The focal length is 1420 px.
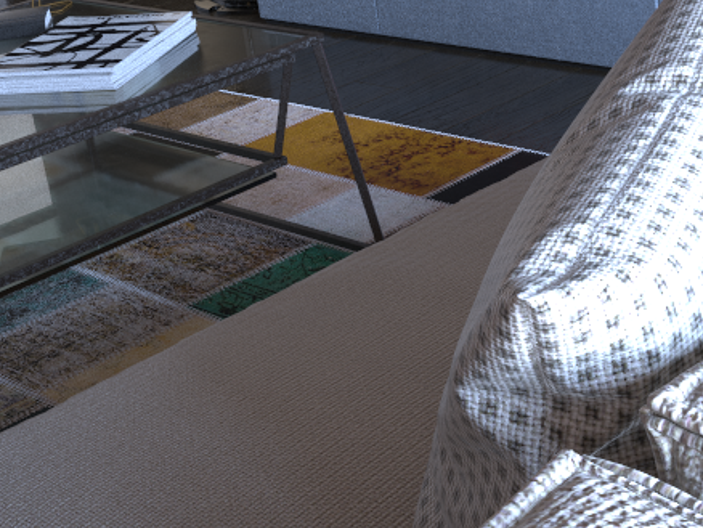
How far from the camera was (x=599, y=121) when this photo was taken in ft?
2.63

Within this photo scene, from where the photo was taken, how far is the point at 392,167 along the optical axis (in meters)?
2.77

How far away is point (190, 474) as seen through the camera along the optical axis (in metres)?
1.10

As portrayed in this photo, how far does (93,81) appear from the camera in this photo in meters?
2.05

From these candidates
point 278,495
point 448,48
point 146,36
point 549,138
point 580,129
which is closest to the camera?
point 580,129

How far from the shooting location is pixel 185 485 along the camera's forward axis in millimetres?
1087

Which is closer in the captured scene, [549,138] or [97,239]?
[97,239]

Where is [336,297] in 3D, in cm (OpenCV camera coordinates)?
(-1, 3, 136)

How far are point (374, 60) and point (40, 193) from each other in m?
1.38

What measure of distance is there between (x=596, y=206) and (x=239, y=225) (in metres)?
1.94

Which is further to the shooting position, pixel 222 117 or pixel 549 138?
pixel 222 117

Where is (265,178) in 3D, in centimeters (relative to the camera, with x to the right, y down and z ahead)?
(-13, -13, 225)

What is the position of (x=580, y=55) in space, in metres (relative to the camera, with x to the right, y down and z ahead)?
(0.52, -0.48, 3.21)

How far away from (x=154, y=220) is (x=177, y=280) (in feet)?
1.02

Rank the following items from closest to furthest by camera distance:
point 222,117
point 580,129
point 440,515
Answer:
1. point 580,129
2. point 440,515
3. point 222,117

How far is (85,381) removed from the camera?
6.92 ft

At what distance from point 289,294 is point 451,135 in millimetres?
1524

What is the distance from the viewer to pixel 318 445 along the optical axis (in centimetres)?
109

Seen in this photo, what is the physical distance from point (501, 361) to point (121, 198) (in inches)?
65.4

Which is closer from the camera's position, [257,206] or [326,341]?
[326,341]

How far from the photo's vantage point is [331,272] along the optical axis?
1441mm

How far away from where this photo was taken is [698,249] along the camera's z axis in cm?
67

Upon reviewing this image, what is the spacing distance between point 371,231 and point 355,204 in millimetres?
143
